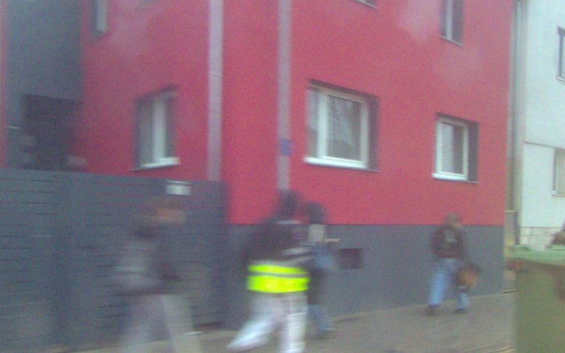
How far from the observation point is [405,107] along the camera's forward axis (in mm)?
10238

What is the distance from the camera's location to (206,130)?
7908 millimetres

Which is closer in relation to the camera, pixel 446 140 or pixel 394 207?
pixel 394 207

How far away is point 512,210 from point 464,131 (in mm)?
2730

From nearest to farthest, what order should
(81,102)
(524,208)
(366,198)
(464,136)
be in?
(366,198) < (81,102) < (464,136) < (524,208)

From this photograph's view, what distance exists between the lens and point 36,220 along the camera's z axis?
5502 mm

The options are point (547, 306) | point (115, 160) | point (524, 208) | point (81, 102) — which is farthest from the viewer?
point (524, 208)

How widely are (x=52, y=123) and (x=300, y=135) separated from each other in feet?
21.3

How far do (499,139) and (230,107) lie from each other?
7518 mm

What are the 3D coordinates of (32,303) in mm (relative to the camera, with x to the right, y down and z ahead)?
(-2535, 1227, 5405)

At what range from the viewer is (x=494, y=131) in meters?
12.6

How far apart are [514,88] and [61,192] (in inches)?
462

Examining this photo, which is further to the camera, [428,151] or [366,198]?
[428,151]

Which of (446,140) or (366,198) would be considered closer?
(366,198)

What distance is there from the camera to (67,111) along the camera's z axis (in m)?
12.0

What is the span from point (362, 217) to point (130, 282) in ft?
18.1

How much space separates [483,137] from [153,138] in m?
7.07

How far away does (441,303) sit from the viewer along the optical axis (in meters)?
9.44

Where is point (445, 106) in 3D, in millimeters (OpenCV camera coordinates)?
(3034, -1247, 11223)

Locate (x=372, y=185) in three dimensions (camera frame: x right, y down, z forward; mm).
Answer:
(1446, 151, 9472)

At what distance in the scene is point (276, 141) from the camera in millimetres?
7816

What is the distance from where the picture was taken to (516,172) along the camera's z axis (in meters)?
14.1

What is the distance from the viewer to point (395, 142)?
32.7ft
